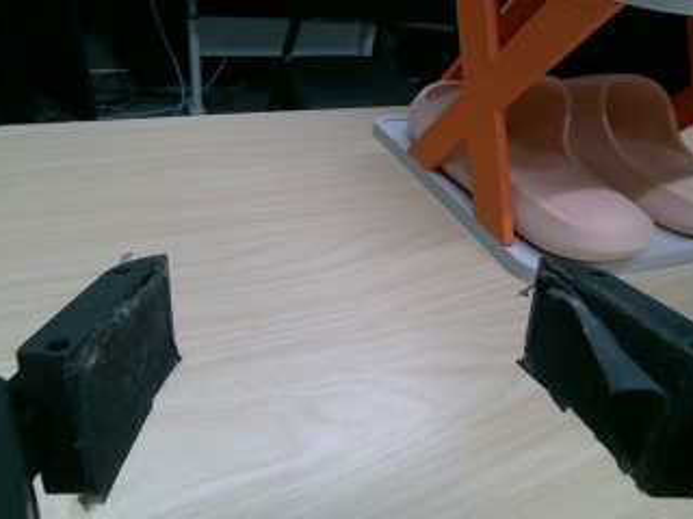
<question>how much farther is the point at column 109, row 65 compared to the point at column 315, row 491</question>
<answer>1.854 metres</answer>
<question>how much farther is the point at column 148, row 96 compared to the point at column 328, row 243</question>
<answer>1.777 metres</answer>
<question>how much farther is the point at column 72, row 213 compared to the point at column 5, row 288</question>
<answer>0.062 metres</answer>
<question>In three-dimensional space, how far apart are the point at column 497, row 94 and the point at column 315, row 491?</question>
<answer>0.262 metres</answer>
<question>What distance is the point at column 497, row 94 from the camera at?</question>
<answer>0.314 metres</answer>
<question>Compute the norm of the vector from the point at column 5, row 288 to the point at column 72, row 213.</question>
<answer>0.079 metres</answer>
